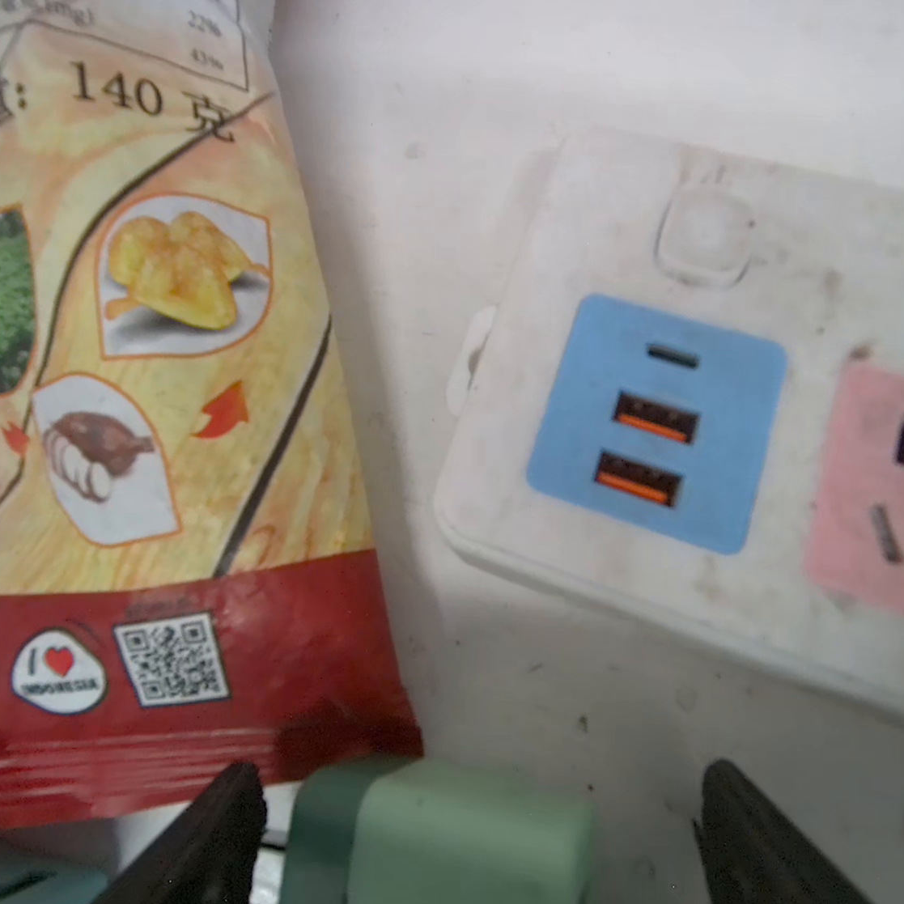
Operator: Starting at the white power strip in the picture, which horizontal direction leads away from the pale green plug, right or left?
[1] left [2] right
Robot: 2
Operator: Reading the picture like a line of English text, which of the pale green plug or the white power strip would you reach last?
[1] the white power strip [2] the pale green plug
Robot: 1
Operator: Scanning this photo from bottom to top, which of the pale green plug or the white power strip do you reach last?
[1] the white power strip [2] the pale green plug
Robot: 1
